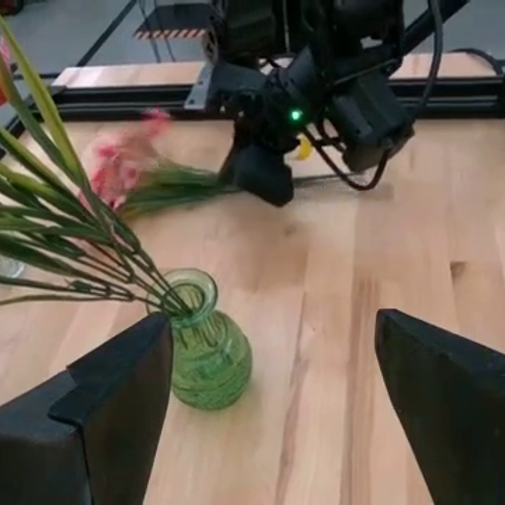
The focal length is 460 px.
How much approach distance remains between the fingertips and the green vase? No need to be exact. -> Around 198 mm.
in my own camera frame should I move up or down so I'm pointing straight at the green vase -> Down.
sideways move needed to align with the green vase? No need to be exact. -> Left by 24 mm.
